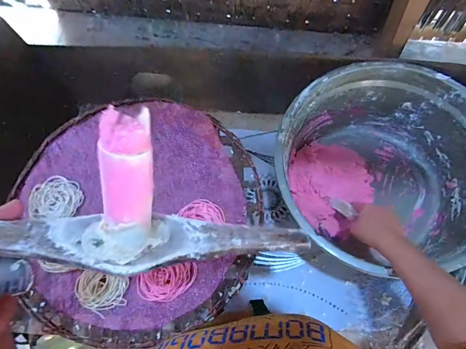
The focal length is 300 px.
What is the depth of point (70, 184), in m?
0.450
